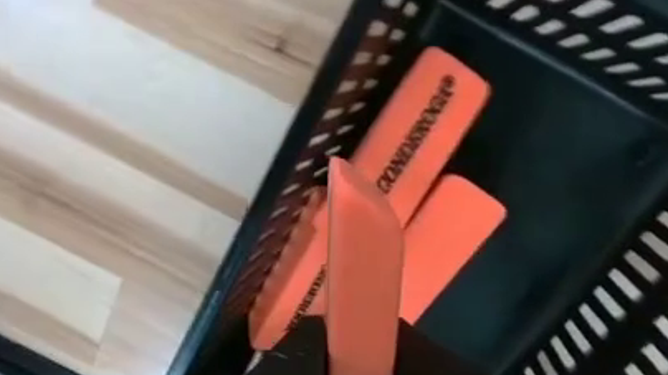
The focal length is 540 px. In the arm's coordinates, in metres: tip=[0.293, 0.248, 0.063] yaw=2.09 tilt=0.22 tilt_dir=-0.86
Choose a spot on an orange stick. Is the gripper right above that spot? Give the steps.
Orange stick: at (361, 319)
Going straight down, the gripper lands at: (352, 336)
Offset right in the picture ~ 0.004 m
Offset up in the picture ~ 0.016 m
Picture right, in the arm's axes = (cos(yaw), sin(yaw)) = (cos(2.09), sin(2.09)) = (-0.496, 0.868)
Picture up, in the arm's axes = (-sin(yaw), cos(yaw)) = (-0.868, -0.496)
Move = offset right * picture right + offset up * picture up = 0.004 * (-0.496, 0.868) + 0.016 * (-0.868, -0.496) = (-0.016, -0.004) m
Target = tip + move = (0.293, 0.248) + (-0.016, -0.004) = (0.277, 0.244) m
Length of the move = sqrt((-0.016)**2 + (-0.004)**2) = 0.016 m
Lined up (within 0.02 m)? 0.016 < 0.02, so yes
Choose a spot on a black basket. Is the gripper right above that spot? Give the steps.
Black basket: at (632, 230)
Going straight down, the gripper lands at: (352, 336)
Offset right in the picture ~ 0.073 m
Offset up in the picture ~ 0.003 m
Picture right, in the arm's axes = (cos(yaw), sin(yaw)) = (cos(2.09), sin(2.09)) = (-0.496, 0.868)
Picture up, in the arm's axes = (-sin(yaw), cos(yaw)) = (-0.868, -0.496)
Move = offset right * picture right + offset up * picture up = 0.073 * (-0.496, 0.868) + 0.003 * (-0.868, -0.496) = (-0.039, 0.062) m
Target = tip + move = (0.293, 0.248) + (-0.039, 0.062) = (0.254, 0.310) m
Length of the move = sqrt((-0.039)**2 + 0.062**2) = 0.073 m
Lined up (within 0.02 m)? 0.073 >= 0.02, so no
